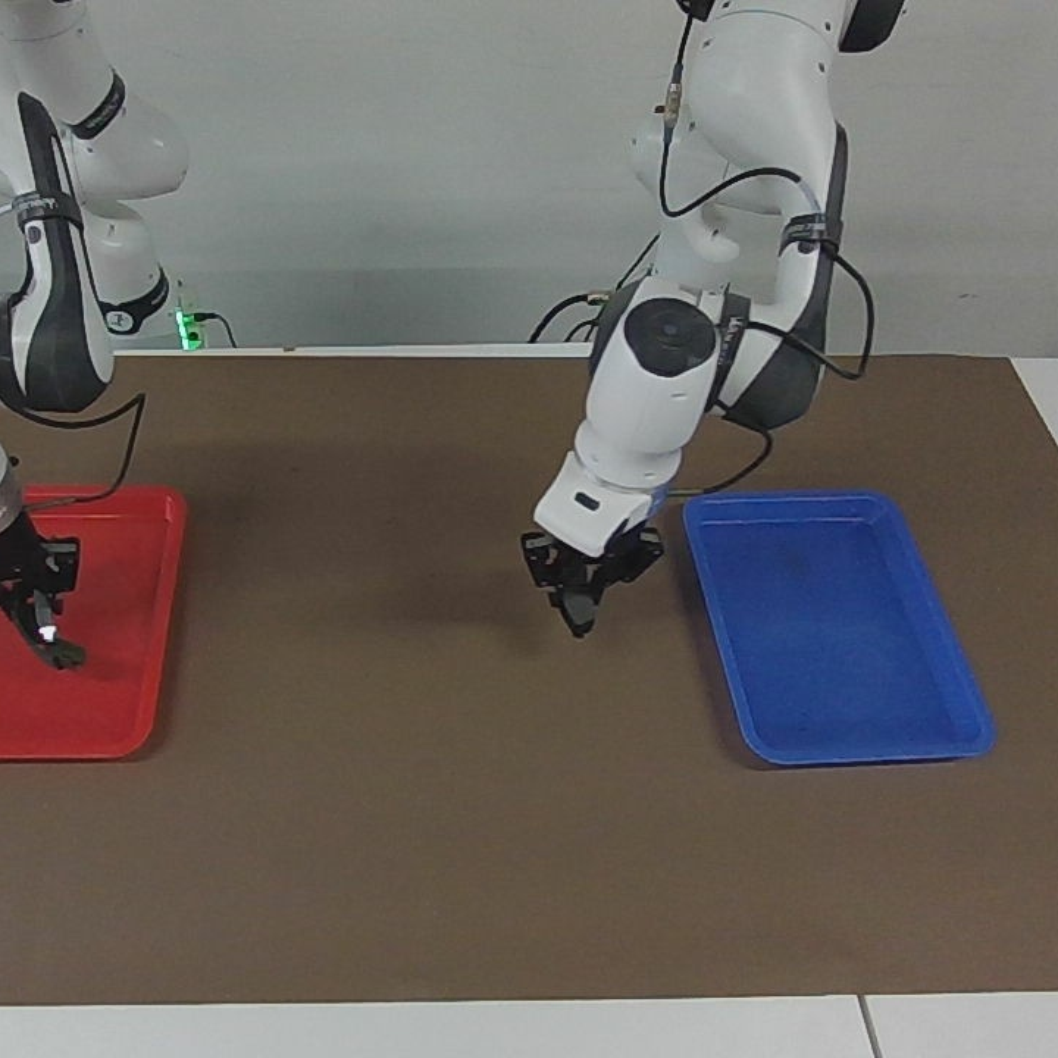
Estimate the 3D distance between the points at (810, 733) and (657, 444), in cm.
42.7
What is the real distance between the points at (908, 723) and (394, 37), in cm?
129.4
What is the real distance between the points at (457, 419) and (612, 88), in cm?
82.6
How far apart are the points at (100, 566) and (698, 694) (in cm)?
67.9
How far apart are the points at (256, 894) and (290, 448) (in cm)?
53.8
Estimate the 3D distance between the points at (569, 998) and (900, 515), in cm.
68.1
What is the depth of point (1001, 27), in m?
1.542
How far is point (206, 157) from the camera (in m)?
1.684
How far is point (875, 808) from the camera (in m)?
0.887
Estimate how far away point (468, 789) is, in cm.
89.6
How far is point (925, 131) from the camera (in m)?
1.691
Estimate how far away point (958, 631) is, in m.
0.987
